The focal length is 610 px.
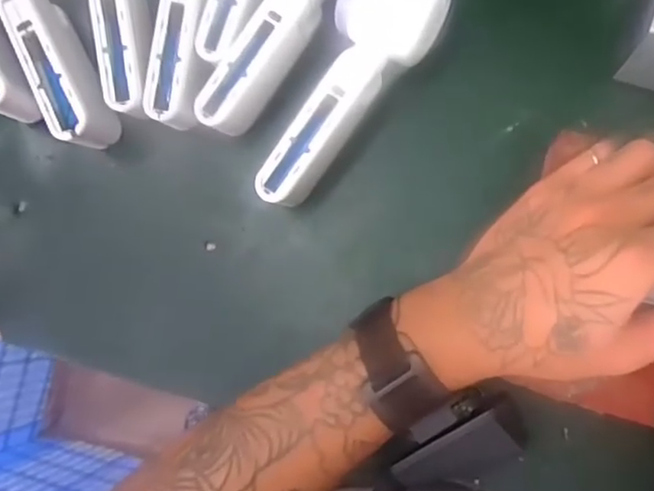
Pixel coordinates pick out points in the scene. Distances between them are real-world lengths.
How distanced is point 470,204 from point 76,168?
0.258m

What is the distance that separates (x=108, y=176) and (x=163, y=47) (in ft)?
0.319

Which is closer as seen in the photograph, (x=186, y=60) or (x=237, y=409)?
(x=237, y=409)

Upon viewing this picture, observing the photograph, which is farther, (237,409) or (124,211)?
(124,211)

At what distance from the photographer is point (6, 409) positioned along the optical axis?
974 millimetres

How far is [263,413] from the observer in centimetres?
32.2

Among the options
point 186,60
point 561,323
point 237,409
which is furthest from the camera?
point 186,60

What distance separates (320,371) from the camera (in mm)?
317

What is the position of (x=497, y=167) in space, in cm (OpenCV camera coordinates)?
(10.9, -5.0, 37.2)

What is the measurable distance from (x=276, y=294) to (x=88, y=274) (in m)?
0.124

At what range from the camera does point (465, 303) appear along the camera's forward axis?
29.6 cm

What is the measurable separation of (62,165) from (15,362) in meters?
0.650

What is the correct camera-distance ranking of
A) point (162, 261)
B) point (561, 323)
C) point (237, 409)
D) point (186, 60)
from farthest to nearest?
1. point (162, 261)
2. point (186, 60)
3. point (237, 409)
4. point (561, 323)

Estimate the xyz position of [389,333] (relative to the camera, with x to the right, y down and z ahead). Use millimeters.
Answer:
(33, 43, 306)

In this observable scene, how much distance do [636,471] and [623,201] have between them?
0.176 meters

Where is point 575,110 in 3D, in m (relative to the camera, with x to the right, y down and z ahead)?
(0.157, -0.085, 0.360)

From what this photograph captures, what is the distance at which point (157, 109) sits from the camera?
1.211ft

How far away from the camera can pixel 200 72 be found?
0.368 meters

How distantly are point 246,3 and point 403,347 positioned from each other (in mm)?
223

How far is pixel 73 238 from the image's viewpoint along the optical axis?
419 millimetres

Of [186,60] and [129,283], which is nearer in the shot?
[186,60]

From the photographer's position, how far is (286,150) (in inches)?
13.94

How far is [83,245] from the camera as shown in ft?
1.372
